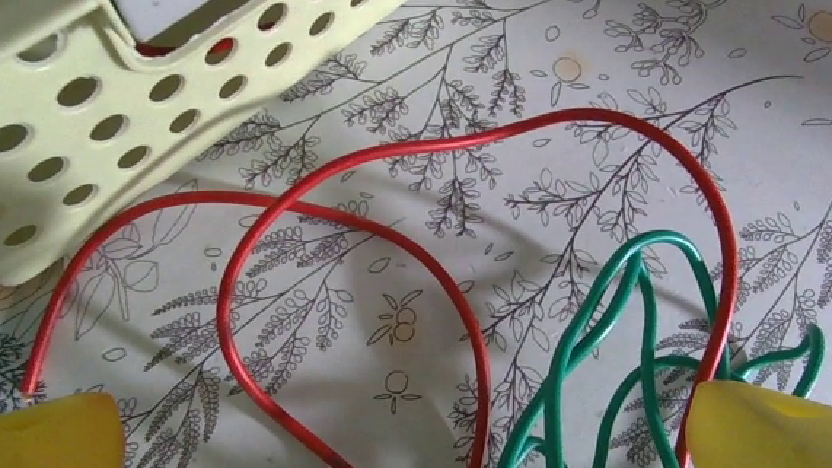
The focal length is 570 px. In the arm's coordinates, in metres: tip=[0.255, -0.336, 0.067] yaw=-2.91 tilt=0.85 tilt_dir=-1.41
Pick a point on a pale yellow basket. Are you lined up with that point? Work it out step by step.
Pale yellow basket: pixel (53, 124)
Where the gripper would land, going straight down: (388, 426)
Error right in the picture ≈ -0.066 m
Error up in the picture ≈ 0.052 m
Picture right, in the arm's axes = (cos(yaw), sin(yaw)) = (cos(-2.91), sin(-2.91)) = (-0.973, -0.230)
Picture up, in the arm's axes = (-sin(yaw), cos(yaw)) = (0.230, -0.973)
Move = error right · picture right + error up · picture up = -0.066 · (-0.973, -0.230) + 0.052 · (0.230, -0.973) = (0.076, -0.035) m
Target = tip + move = (0.255, -0.336) + (0.076, -0.035) = (0.331, -0.371) m
Distance to move = √(0.076² + (-0.035)²) = 0.084 m
Lined up (within 0.02 m)? 0.084 ≥ 0.02, so no
